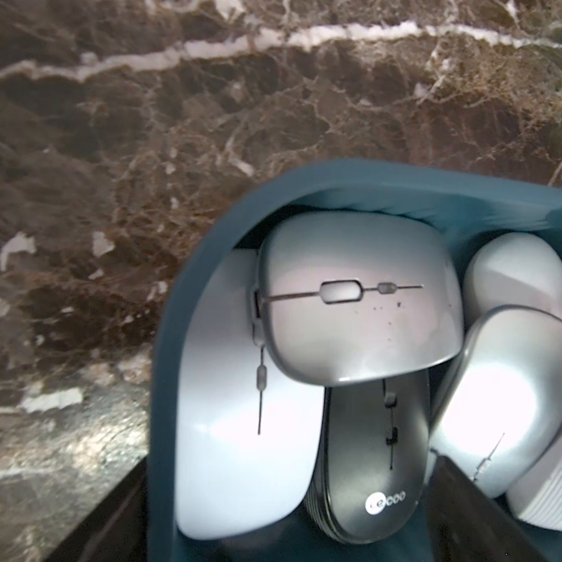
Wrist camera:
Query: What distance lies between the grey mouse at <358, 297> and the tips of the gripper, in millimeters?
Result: It's 51 mm.
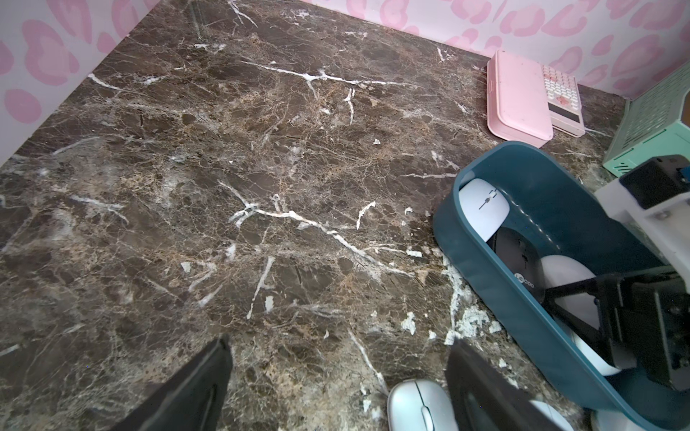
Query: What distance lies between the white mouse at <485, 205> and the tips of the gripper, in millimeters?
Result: It's 256 mm.
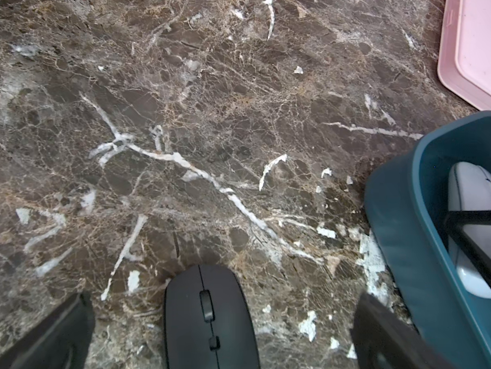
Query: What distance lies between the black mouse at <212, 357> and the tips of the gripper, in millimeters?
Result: It's 91 mm.
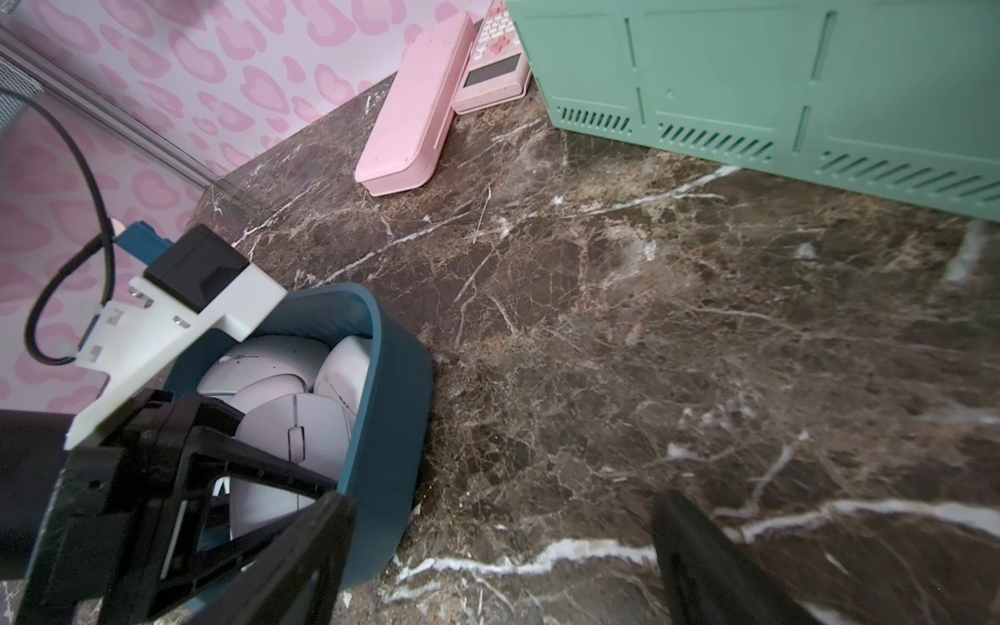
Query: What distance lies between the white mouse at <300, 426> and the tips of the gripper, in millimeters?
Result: It's 139 mm.
